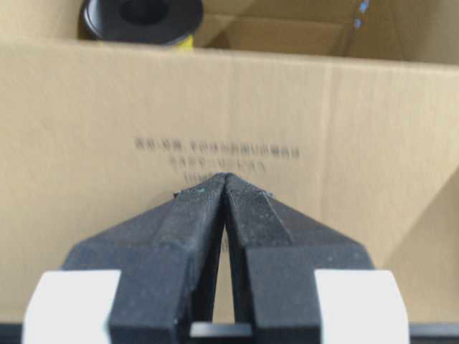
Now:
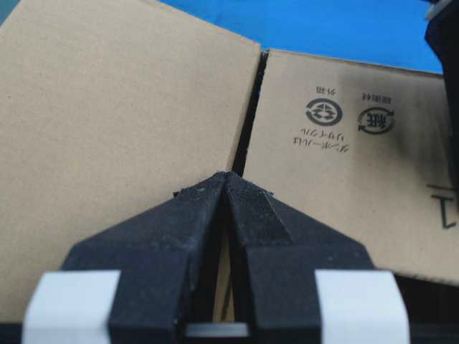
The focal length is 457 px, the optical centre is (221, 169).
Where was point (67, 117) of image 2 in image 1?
out of view
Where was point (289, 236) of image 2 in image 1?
on the gripper
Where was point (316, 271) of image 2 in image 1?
on the gripper
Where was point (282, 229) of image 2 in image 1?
on the gripper
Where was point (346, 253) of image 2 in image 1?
on the gripper
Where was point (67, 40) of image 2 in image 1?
out of view
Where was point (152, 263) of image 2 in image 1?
on the gripper
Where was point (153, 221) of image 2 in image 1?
on the gripper
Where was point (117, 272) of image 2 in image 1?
on the gripper
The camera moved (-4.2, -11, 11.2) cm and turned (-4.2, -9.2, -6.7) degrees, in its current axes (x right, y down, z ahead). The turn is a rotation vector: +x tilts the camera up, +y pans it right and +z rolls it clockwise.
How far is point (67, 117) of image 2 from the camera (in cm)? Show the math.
Match in image 1: out of view, so can't triangulate
Estimated depth ≈ 16.1 cm
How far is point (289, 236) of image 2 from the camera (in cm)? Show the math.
Match in image 1: it moves with the camera, so can't triangulate
Estimated depth ≈ 8.3 cm
